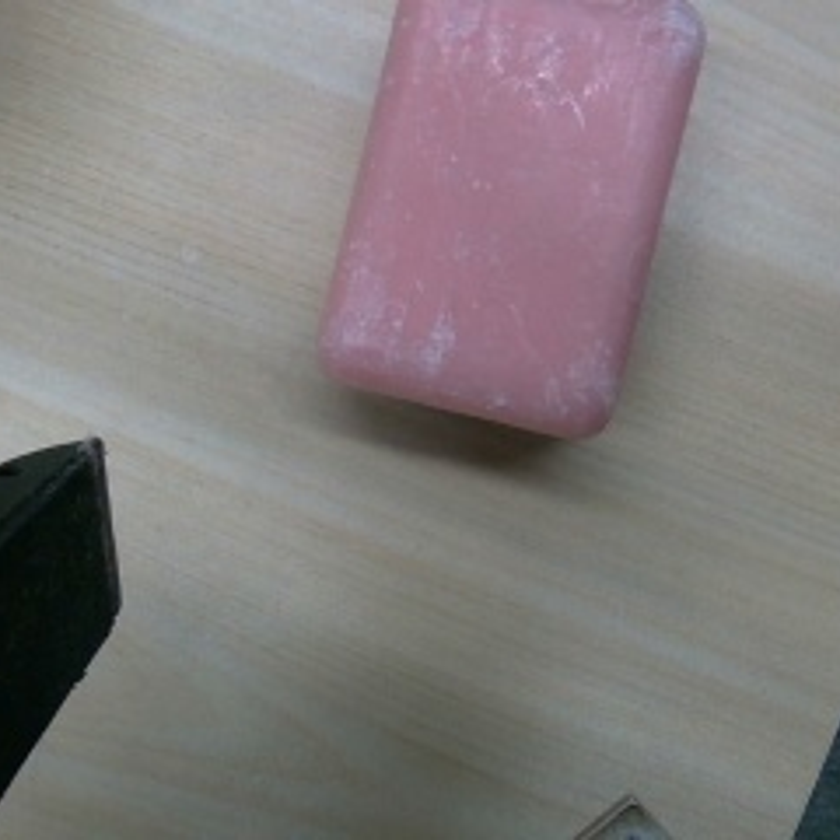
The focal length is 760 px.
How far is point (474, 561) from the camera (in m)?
0.157
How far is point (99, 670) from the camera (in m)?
0.160
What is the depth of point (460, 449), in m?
0.157
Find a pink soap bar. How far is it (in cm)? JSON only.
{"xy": [537, 89], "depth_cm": 12.4}
